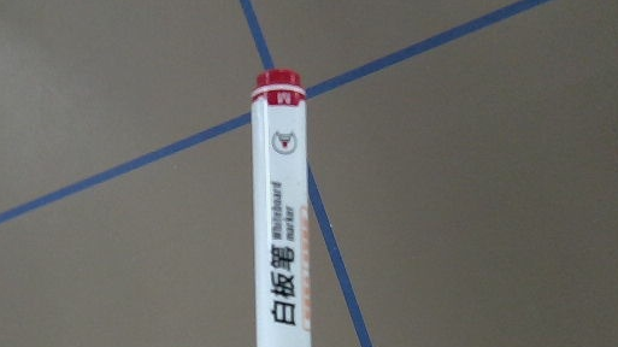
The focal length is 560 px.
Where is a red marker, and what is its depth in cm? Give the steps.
Pixel: (278, 113)
Opposite edges: (255, 305), (309, 303)
Size in pixels = √((309 - 255)² + (305 - 303)²) = 54 px
True size ≈ 1.5 cm
Distance = focal length · true size / size in pixels = 560 · 1.5 / 54 = 15.6 cm
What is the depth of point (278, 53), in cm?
54.2
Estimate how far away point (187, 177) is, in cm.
57.1
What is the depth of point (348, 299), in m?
0.536
